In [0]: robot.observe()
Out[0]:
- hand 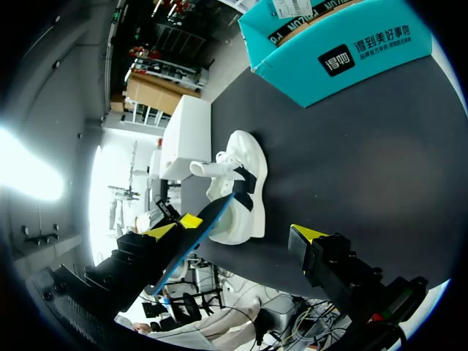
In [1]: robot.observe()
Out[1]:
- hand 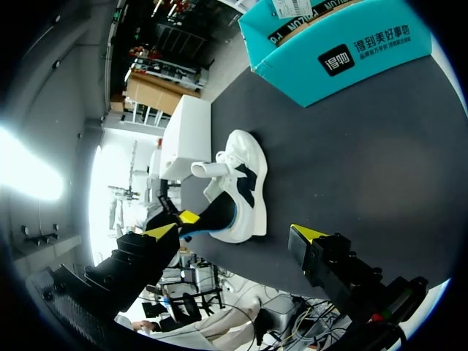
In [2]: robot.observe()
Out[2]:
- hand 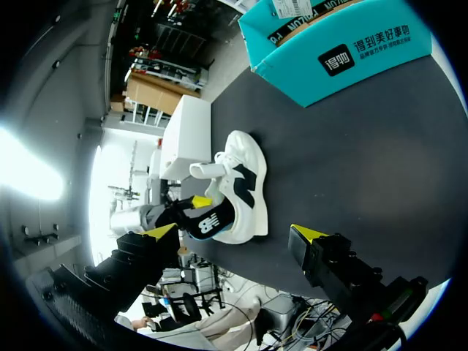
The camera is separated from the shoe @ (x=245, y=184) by 34.4 centimetres.
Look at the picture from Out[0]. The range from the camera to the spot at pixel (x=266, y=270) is 32.5 centimetres.
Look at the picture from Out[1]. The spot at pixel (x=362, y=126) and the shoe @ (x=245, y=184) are 27.4 centimetres apart.
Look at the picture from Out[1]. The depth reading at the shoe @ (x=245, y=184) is 34.8 centimetres.
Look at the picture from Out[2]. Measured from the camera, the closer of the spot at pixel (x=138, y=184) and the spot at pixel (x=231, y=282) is the spot at pixel (x=231, y=282).
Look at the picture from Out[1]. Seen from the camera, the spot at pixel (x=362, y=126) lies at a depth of 19.3 centimetres.
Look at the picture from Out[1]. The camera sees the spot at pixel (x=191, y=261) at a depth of 194.0 centimetres.
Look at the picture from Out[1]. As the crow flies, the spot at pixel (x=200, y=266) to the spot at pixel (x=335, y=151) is 204.5 centimetres.
